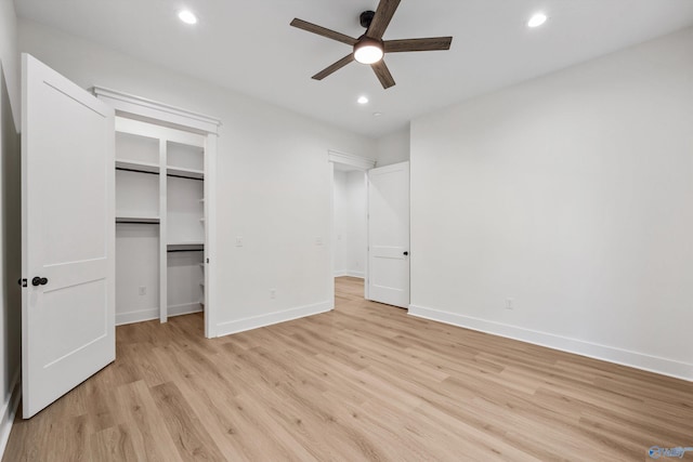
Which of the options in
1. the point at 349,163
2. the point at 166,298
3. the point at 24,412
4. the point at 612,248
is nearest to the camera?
the point at 24,412

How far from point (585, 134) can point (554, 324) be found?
2049 mm

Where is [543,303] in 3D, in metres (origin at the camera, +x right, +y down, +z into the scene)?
(2.23, 0.82, 3.20)

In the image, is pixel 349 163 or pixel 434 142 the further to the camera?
pixel 349 163

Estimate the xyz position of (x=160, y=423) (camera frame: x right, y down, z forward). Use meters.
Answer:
(-1.23, 1.27, 1.86)

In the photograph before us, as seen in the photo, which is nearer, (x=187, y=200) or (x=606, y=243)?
(x=606, y=243)

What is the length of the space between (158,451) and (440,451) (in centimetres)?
162

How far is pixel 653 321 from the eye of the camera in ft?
8.50

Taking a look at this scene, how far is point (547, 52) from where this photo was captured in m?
2.75

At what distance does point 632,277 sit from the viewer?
269 centimetres

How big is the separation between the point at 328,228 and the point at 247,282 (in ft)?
5.07

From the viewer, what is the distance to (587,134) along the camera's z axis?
2926 mm

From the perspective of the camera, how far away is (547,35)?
8.20 feet

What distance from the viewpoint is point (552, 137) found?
10.3 ft

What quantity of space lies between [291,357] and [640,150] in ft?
12.8

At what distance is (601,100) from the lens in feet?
9.34

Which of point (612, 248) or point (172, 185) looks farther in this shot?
point (172, 185)

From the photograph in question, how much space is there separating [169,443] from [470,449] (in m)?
1.79

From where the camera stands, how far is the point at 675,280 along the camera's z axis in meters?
2.51

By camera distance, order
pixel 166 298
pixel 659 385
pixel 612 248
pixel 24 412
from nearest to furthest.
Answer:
pixel 24 412 < pixel 659 385 < pixel 612 248 < pixel 166 298

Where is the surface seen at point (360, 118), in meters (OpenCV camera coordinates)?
(0.21, -1.76, 4.41)

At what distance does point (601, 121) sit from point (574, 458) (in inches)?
118

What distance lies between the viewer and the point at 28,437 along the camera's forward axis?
5.59 feet
